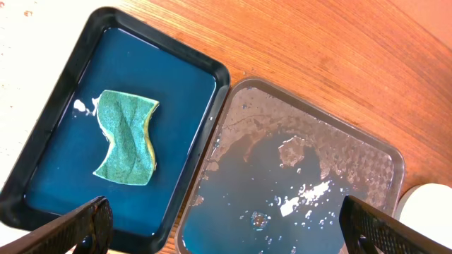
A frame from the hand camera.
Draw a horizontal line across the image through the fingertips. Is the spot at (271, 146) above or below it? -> above
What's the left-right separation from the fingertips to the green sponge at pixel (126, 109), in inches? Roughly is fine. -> left by 5 inches
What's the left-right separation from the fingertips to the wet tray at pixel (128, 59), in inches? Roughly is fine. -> left by 5 inches
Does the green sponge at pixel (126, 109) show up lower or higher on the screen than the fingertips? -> higher
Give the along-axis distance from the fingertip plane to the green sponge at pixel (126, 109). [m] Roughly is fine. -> 0.19 metres
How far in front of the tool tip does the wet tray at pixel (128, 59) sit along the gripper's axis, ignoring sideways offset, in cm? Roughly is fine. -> 25 centimetres
